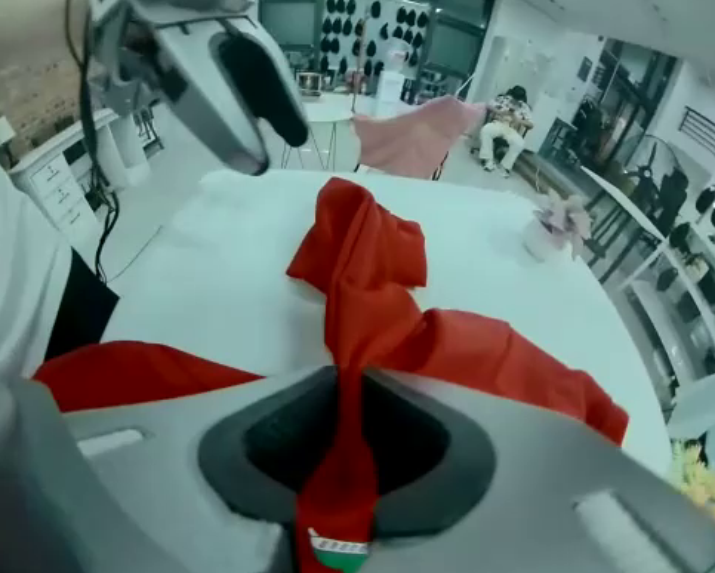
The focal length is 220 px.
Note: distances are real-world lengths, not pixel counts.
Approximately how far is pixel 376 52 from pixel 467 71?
1.573m

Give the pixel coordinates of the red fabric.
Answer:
(364, 293)

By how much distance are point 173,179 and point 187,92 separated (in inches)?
99.19

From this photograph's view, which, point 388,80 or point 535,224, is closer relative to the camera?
point 535,224

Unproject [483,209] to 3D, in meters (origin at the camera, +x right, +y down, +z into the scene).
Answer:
(0.199, -0.116, 0.313)

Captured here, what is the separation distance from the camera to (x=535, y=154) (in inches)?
117.46

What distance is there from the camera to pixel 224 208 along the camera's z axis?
0.783ft

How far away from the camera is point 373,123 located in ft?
3.888

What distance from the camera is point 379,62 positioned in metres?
2.513

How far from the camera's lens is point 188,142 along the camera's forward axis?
208.3 centimetres

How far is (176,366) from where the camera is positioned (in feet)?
0.440

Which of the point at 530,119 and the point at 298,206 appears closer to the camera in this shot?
the point at 298,206

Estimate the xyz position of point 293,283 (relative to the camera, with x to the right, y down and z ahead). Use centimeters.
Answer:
(-5.6, -0.2, 19.4)

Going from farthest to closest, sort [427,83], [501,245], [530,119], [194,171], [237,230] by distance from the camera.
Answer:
1. [427,83]
2. [530,119]
3. [194,171]
4. [501,245]
5. [237,230]

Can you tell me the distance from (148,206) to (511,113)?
4336 millimetres

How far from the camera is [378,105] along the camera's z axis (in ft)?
8.739

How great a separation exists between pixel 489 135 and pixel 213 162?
11.238 feet

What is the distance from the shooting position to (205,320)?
0.160 meters
